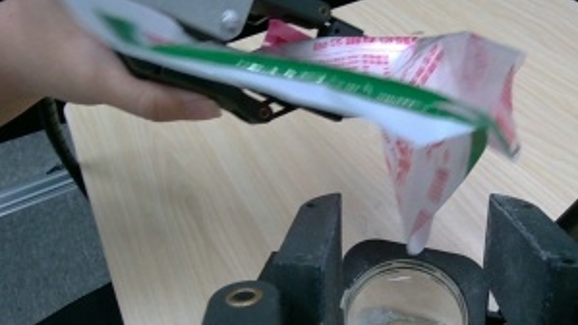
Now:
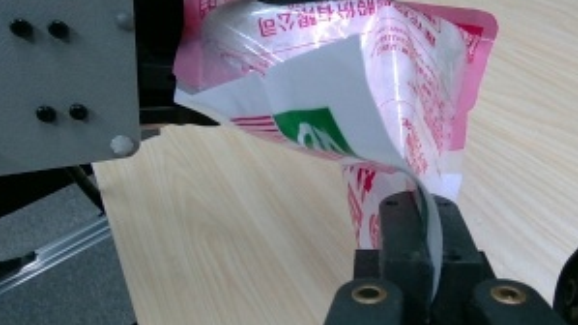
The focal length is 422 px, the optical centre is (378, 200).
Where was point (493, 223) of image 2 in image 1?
[464, 212]
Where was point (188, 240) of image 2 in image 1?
[167, 200]
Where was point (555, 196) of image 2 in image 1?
[522, 194]
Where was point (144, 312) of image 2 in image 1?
[117, 266]
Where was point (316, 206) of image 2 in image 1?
[298, 179]
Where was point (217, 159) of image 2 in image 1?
[200, 124]
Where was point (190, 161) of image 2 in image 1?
[172, 123]
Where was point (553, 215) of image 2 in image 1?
hidden
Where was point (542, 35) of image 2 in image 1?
[523, 47]
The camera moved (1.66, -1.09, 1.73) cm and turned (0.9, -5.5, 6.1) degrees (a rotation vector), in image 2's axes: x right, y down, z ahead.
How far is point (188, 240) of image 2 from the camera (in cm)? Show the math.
Same point in image 1: (167, 200)
Lens distortion: small
With the camera's turn undone = (167, 200) rotated by (-0.9, 5.5, -6.1) degrees = (217, 226)
Disparity in x = 217 - 188 = 29 px
Pixels from centre = 217 - 378 = -161 px
Depth = (focal length * move right - pixels from centre * move ahead) / disparity = (422 * 1.66 - (-161) * 1.73) / 29 = (700.52 - (-278.53)) / 29 = 979.05 / 29 = 33.8 cm
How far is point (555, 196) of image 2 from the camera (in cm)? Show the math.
Same point in image 1: (522, 194)
Lens distortion: small
With the camera's turn undone = (522, 194) rotated by (-0.9, 5.5, -6.1) degrees = (568, 182)
Disparity in y = 182 - 196 = -14 px
Pixels from centre = 182 - 200 = -18 px
Depth = (focal length * move down - pixels from centre * move ahead) / disparity = (422 * (-1.09) - (-18) * 1.73) / (-14) = (-459.98 - (-31.14)) / (-14) = -428.84 / (-14) = 30.6 cm
